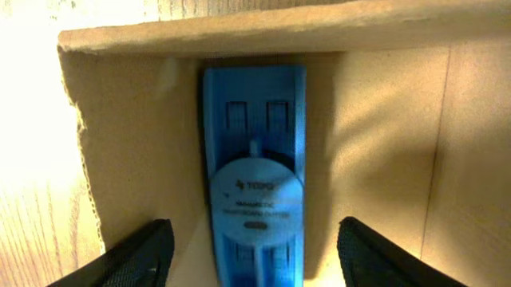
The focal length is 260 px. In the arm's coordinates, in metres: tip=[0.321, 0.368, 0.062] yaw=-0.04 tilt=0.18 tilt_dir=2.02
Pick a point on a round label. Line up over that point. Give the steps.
Round label: at (254, 183)
Going straight down, the gripper lands at: (260, 185)
Error right in the image ~ -0.004 m
Error up in the image ~ 0.000 m
Image right, in the arm's axes = (cos(yaw), sin(yaw)) = (cos(-0.04), sin(-0.04)) = (0.999, -0.040)
Image up, in the arm's axes = (-sin(yaw), cos(yaw)) = (0.040, 0.999)
Move = error right * image right + error up * image up = -0.004 * (0.999, -0.040) + 0.000 * (0.040, 0.999) = (-0.004, 0.000) m
Goal = tip + move = (0.321, 0.368) + (-0.004, 0.000) = (0.317, 0.368) m
Distance to move = sqrt((-0.004)**2 + 0.000**2) = 0.004 m
Lined up before moving (within 0.02 m)? 0.004 < 0.02, so yes
